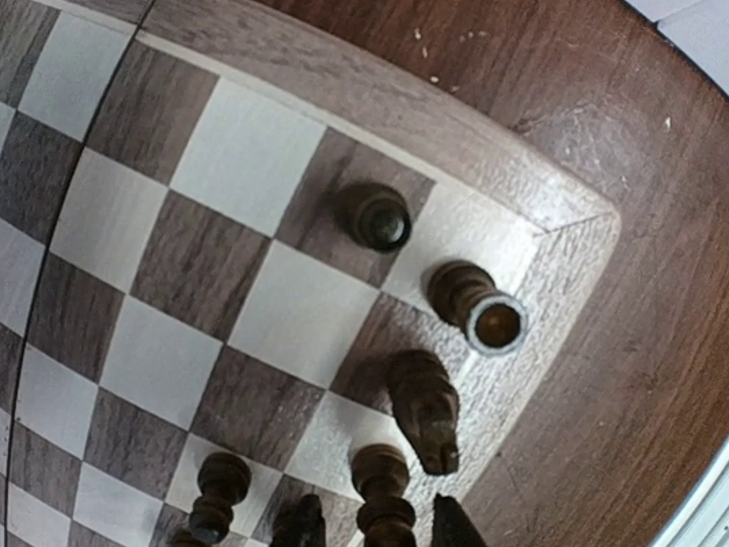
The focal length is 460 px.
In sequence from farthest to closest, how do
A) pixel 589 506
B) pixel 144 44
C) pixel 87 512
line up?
pixel 589 506 > pixel 87 512 > pixel 144 44

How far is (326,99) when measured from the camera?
105 mm

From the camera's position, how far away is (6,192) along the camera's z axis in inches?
4.07

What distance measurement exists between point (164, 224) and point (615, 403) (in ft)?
0.54

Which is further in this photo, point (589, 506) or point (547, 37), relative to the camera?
point (589, 506)

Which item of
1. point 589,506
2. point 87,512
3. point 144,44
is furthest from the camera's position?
point 589,506

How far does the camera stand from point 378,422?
0.399 feet

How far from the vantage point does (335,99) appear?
105 mm

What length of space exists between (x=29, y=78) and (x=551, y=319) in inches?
6.44

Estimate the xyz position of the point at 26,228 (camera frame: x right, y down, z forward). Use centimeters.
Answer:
(-9.6, -1.3, 10.6)

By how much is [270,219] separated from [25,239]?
0.244 feet

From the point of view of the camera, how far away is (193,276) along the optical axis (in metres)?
0.11

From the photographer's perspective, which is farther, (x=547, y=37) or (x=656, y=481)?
(x=656, y=481)

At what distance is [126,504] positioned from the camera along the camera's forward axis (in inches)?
4.85

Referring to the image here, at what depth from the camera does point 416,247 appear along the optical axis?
0.11m

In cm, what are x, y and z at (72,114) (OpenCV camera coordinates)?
(-7.8, -4.3, 10.1)

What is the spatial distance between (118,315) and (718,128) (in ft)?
0.71

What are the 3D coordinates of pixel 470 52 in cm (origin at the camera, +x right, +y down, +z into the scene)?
(3.2, -6.9, 12.8)

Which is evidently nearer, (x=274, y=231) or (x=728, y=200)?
(x=274, y=231)

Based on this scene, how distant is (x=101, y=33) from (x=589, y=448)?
216mm

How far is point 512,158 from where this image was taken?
0.361 feet

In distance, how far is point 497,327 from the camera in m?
0.09
